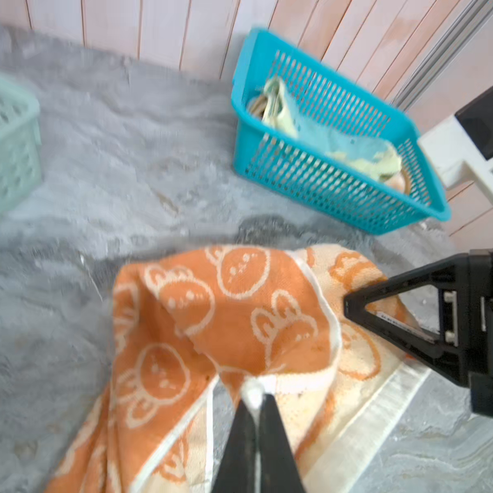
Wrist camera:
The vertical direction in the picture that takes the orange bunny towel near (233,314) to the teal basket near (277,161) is up.
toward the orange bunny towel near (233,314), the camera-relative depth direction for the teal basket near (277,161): closer
